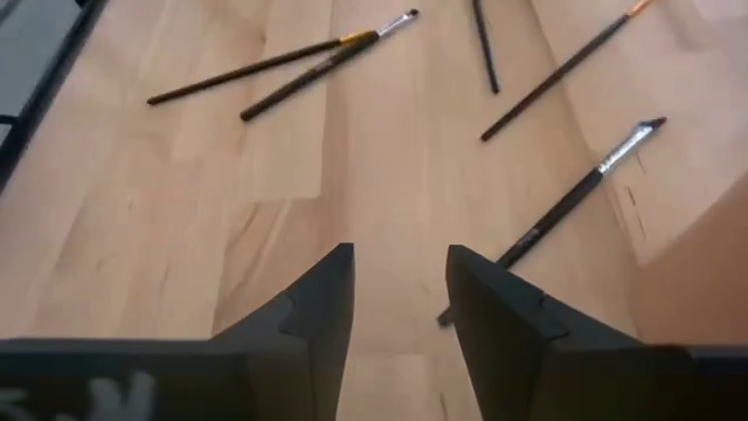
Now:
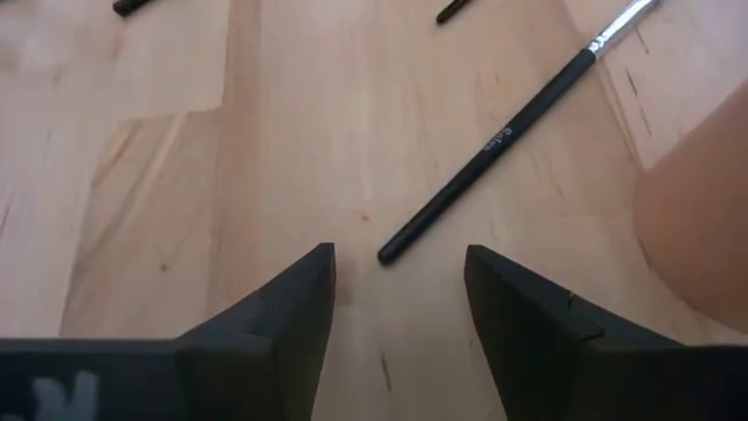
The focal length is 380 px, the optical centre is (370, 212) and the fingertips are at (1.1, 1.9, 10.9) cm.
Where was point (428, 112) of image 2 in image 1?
[474, 212]
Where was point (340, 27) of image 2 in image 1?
[409, 139]
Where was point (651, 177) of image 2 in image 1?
[645, 269]
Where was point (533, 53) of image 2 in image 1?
[554, 169]
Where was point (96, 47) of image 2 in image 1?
[225, 144]
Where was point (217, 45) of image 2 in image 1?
[315, 148]
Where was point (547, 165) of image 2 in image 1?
[564, 257]
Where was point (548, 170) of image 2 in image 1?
[565, 261]
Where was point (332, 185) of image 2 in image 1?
[403, 263]
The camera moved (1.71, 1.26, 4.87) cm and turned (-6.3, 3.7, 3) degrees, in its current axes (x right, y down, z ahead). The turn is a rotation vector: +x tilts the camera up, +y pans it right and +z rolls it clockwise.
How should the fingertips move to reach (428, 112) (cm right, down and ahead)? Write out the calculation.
Match in image 1: (474, 212)
Lens distortion: small
With the camera's turn undone = (474, 212) rotated by (6.3, -3.7, -3) degrees = (447, 166)
Disparity in y = 166 - 112 = 54 px
Pixels from centre = 166 - 212 = -46 px
Depth = (focal length · move down - pixels from centre · move ahead) / disparity = (380 · 1.26 - (-46) · 4.87) / 54 = (478.8 - (-224.02)) / 54 = 702.82 / 54 = 13.0 cm
Right of the camera = (x - centre x) · depth / focal length = (428 - 370) · 13.0 / 380 = 2.0 cm
Down from the camera = (y - centre y) · depth / focal length = (112 - 212) · 13.0 / 380 = -3.4 cm
From the fingertips = (right, down, depth) - fingertips = (2.0, -3.4, 13.0) - (1.1, 1.9, 10.9) = (0.9, -5.3, 2.1) cm
Would the fingertips close on that exact spot? no
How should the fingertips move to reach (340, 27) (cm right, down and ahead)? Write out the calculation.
Match in image 1: (409, 139)
Lens distortion: small
With the camera's turn undone = (409, 139) rotated by (6.3, -3.7, -3) degrees = (380, 94)
Disparity in y = 94 - 27 = 67 px
Pixels from centre = 94 - 212 = -118 px
Depth = (focal length · move down - pixels from centre · move ahead) / disparity = (380 · 1.26 - (-118) · 4.87) / 67 = (478.8 - (-574.66)) / 67 = 1053.46 / 67 = 15.7 cm
Right of the camera = (x - centre x) · depth / focal length = (340 - 370) · 15.7 / 380 = -1.2 cm
Down from the camera = (y - centre y) · depth / focal length = (27 - 212) · 15.7 / 380 = -7.6 cm
From the fingertips = (right, down, depth) - fingertips = (-1.2, -7.6, 15.7) - (1.1, 1.9, 10.9) = (-2.3, -9.5, 4.8) cm
Would the fingertips close on that exact spot? no
